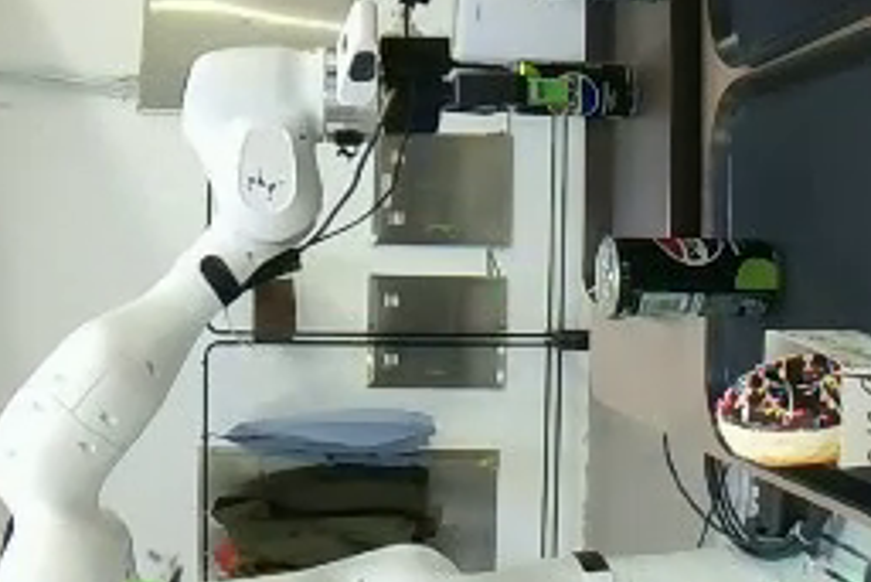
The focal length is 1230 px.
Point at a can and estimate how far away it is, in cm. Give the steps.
Pixel: (641, 273)
Opposite edges: (593, 275), (780, 275)
Span in the image = 780 - 593 = 187 px
Actual span ≈ 12.5 cm
Distance from the camera = focal length * actual span / span in the image = 1230 * 12.5 / 187 = 82.2 cm
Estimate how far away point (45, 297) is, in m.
4.223
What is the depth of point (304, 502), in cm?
404.4
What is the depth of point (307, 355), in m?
4.058
